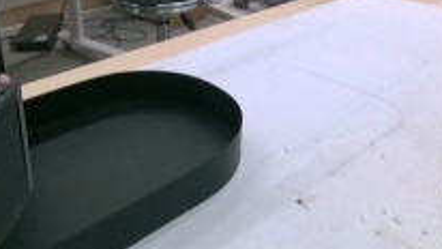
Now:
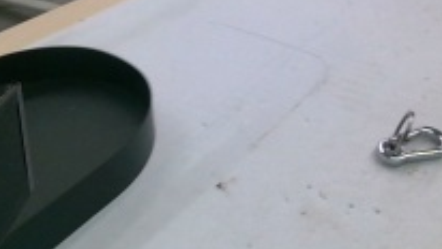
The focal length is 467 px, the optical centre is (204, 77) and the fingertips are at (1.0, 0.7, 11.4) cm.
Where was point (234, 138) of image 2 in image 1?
[314, 164]
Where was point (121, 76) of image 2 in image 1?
[213, 100]
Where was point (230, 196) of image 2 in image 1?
[309, 211]
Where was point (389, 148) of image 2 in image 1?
out of view
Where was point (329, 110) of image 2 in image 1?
[404, 150]
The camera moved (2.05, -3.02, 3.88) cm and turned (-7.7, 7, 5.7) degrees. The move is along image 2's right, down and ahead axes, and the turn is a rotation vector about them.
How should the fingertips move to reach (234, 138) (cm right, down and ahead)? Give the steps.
Same point in image 1: (314, 164)
Lens distortion: small
Without the rotation = (314, 164) rotated by (7.7, -7, -5.7) degrees = (259, 91)
Shift in y = 91 - 138 = -47 px
Pixels from centre = 91 - 77 = 14 px
Depth = (focal length * move down - pixels from centre * move ahead) / shift = (467 * (-3.02) - 14 * 3.88) / (-47) = (-1410.34 - 54.32) / (-47) = -1464.66 / (-47) = 31.2 cm
Right of the camera = (x - centre x) * depth / focal length = (234 - 204) * 31.2 / 467 = 2.0 cm
Down from the camera = (y - centre y) * depth / focal length = (138 - 77) * 31.2 / 467 = 4.1 cm
From the fingertips = (right, down, depth) - fingertips = (2.0, 4.1, 31.2) - (1.0, 0.7, 11.4) = (1.0, 3.4, 19.8) cm
Between the fingers? no
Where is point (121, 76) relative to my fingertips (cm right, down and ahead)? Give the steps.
Same point in image 1: (213, 100)
Lens distortion: small
Without the rotation = (213, 100) rotated by (7.7, -7, -5.7) degrees = (155, 39)
Shift in y = 39 - 76 = -37 px
Pixels from centre = 39 - 77 = -38 px
Depth = (focal length * move down - pixels from centre * move ahead) / shift = (467 * (-3.02) - (-38) * 3.88) / (-37) = (-1410.34 - (-147.44)) / (-37) = -1262.9 / (-37) = 34.1 cm
Right of the camera = (x - centre x) * depth / focal length = (121 - 204) * 34.1 / 467 = -6.1 cm
Down from the camera = (y - centre y) * depth / focal length = (76 - 77) * 34.1 / 467 = -0.1 cm
From the fingertips = (right, down, depth) - fingertips = (-6.1, -0.1, 34.1) - (1.0, 0.7, 11.4) = (-7.1, -0.8, 22.7) cm
Between the fingers? no
